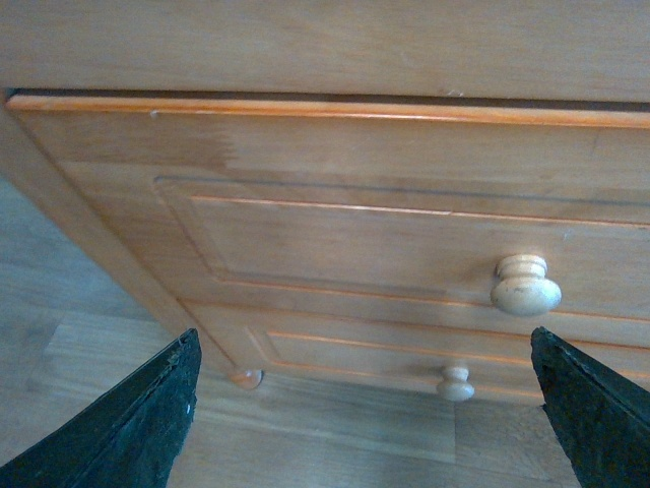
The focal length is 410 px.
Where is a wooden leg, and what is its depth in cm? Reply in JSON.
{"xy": [249, 378], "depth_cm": 44.7}
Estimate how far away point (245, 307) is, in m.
0.25
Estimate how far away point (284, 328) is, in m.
0.27
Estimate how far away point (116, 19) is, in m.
0.10
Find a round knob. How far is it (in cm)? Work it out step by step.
Pixel: (524, 294)
Endpoints: (526, 255), (526, 315)
Apparent size = 315 - 255 = 60 px
Real size: about 2.3 cm
Depth = focal length * real size / apparent size = 410 * 2.3 / 60 = 15.7 cm
